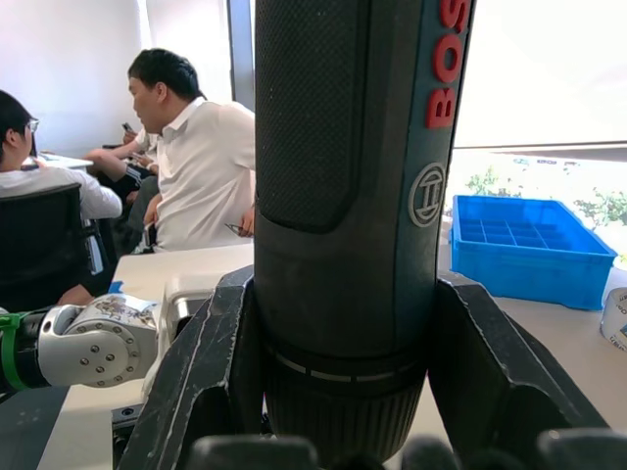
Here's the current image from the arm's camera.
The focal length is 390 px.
shallower of the textured barrel at x=343, y=175 and the spot at pixel x=24, y=372 ... the textured barrel at x=343, y=175
viewer distance to the spot at pixel x=175, y=171 ... 1140 millimetres
the textured barrel at x=343, y=175 to the spot at pixel x=138, y=373 straight line ... 293 millimetres
the spot at pixel x=30, y=362 camera depth ... 262 millimetres
the spot at pixel x=138, y=373 observed depth ... 289 millimetres
the spot at pixel x=182, y=201 to the spot at pixel x=575, y=145 straight line ... 1009 millimetres
closer to camera (the spot at pixel x=182, y=201 vs the spot at pixel x=575, y=145) ... the spot at pixel x=575, y=145
